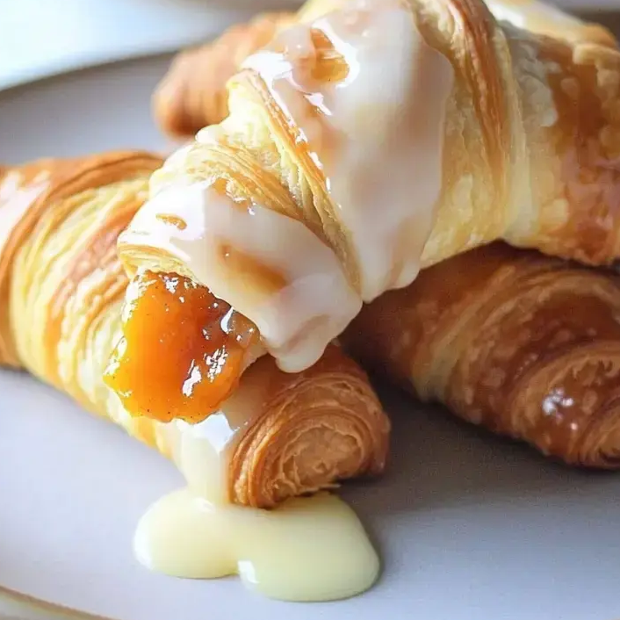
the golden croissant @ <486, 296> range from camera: 48.8 centimetres
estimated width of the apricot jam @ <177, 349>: 3.0 centimetres
